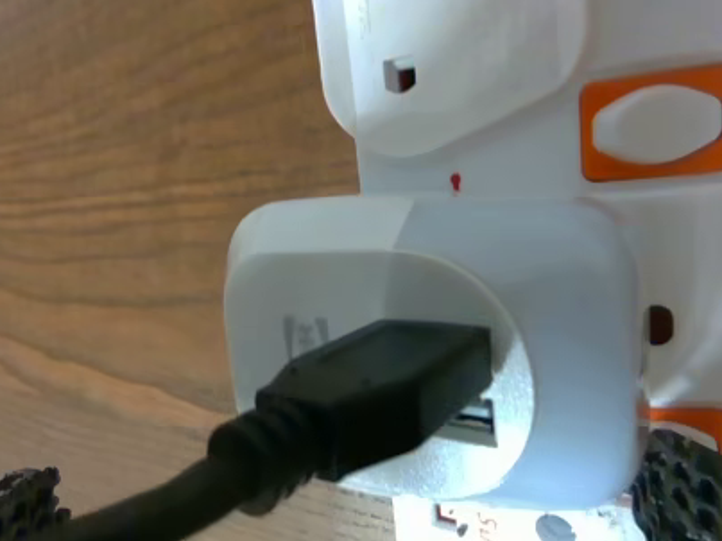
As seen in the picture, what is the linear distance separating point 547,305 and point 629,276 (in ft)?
0.036

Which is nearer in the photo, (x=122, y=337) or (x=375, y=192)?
(x=375, y=192)

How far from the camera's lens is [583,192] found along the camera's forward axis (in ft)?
0.314

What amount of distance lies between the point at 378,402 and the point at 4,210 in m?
0.243

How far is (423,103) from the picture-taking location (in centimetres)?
10.2

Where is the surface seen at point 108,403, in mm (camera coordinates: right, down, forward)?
(-103, 54, 228)

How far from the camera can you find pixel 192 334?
0.628 ft

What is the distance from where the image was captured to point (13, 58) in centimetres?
21.2

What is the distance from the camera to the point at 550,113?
94mm

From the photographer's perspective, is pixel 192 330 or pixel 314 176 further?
pixel 192 330

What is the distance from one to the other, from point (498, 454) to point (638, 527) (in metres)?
0.039

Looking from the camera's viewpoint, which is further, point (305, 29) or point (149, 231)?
point (149, 231)

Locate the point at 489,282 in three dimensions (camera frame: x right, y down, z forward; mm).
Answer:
(16, 1, 72)

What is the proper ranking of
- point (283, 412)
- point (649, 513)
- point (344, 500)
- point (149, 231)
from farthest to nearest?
point (149, 231), point (344, 500), point (649, 513), point (283, 412)

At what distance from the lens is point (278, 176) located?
0.523 ft

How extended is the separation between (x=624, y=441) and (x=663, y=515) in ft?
0.065

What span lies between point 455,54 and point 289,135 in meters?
0.067

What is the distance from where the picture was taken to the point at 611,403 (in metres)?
0.072

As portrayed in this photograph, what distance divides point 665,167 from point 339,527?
0.446 feet

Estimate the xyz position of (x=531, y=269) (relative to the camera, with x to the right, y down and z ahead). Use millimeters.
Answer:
(21, 0, 73)

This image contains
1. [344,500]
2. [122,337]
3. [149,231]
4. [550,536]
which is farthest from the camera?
[122,337]

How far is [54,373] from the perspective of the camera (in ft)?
0.803

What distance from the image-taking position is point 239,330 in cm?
9.8
